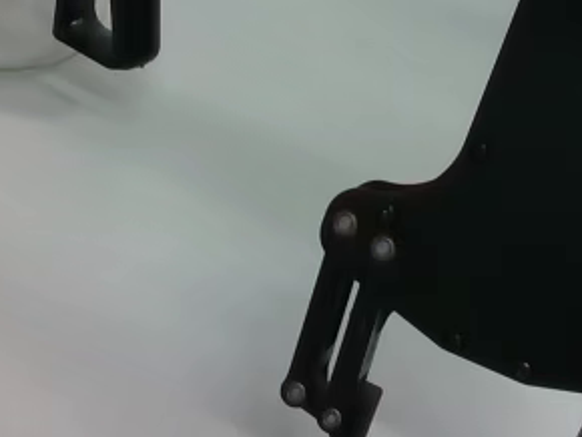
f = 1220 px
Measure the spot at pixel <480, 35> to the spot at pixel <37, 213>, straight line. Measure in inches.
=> 13.3 inches
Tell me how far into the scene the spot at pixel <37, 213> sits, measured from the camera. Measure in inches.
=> 15.5 inches
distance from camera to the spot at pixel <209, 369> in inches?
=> 13.7 inches
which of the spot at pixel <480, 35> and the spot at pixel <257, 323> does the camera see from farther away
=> the spot at pixel <480, 35>
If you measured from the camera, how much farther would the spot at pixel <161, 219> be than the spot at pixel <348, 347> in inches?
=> 5.4 inches
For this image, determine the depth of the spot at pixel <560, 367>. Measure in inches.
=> 10.2 inches
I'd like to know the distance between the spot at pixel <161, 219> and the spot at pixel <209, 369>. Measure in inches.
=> 3.1 inches
